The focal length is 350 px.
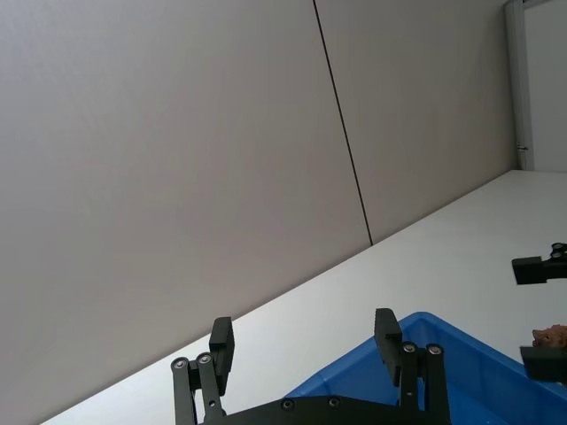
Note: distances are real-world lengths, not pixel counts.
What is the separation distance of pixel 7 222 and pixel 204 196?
0.748 ft

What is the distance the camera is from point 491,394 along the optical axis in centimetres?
28.8

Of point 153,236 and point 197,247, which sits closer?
point 153,236

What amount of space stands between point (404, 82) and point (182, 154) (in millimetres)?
416

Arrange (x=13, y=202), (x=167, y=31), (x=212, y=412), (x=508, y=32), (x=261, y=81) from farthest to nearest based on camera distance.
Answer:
1. (x=508, y=32)
2. (x=261, y=81)
3. (x=167, y=31)
4. (x=13, y=202)
5. (x=212, y=412)

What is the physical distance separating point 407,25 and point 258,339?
577 millimetres

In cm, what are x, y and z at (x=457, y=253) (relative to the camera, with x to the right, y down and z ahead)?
(27.4, 7.4, 55.2)

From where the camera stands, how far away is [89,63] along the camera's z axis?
41.2cm

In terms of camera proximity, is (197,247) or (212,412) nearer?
(212,412)

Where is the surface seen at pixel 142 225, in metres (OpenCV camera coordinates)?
(-0.189, 0.024, 0.461)

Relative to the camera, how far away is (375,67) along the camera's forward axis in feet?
1.956

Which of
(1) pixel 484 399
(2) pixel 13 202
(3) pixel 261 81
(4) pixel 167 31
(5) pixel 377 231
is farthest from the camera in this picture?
(5) pixel 377 231

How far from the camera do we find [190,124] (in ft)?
1.559

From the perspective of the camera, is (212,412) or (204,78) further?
(204,78)

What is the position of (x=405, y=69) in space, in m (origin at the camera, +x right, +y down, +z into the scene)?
(0.216, -0.247, 0.623)

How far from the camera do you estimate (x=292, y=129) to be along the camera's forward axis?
1.793 ft

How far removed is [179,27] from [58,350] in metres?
0.440

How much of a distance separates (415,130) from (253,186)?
341 millimetres

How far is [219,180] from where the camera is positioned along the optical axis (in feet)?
1.650

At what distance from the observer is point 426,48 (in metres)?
0.634

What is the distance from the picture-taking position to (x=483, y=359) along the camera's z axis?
11.10 inches

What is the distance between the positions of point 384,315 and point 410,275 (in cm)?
39.3

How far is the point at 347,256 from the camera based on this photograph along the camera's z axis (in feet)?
2.076
